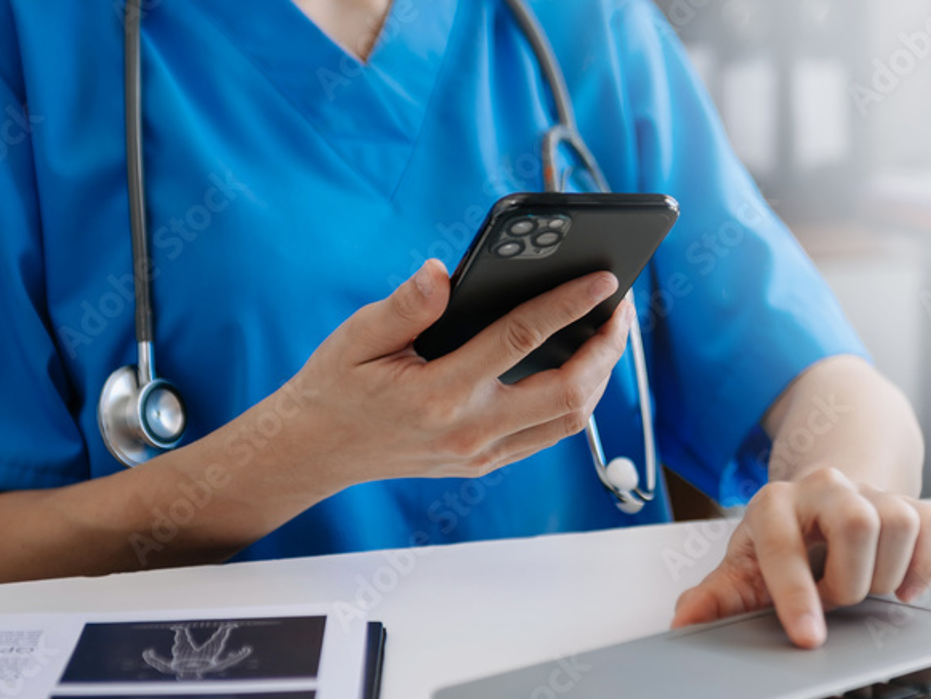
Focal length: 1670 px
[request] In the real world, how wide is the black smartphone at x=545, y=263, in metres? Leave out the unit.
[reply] 0.068
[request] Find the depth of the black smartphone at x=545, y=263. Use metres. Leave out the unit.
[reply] 0.687
